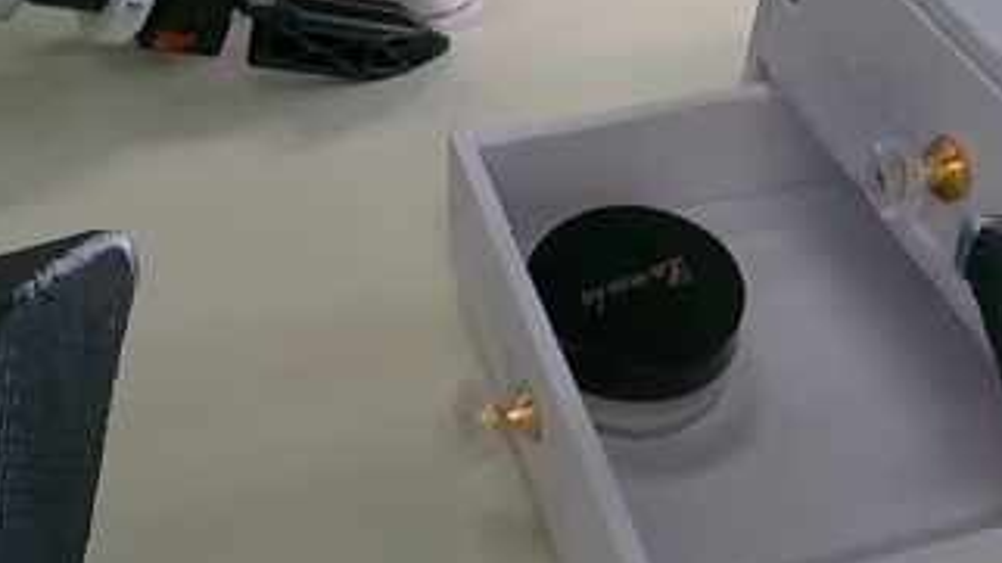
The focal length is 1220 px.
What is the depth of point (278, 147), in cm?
39.7
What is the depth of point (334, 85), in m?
0.423
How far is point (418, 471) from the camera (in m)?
0.307
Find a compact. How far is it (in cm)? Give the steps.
Pixel: (642, 290)
Edge pixels: (605, 210), (699, 416)
Size in pixels = sqrt((699 - 605)**2 + (416 - 210)**2) = 226 px
Actual size ~ 5.7 cm
Depth = focal length * actual size / size in pixels = 1220 * 5.7 / 226 = 30.8 cm
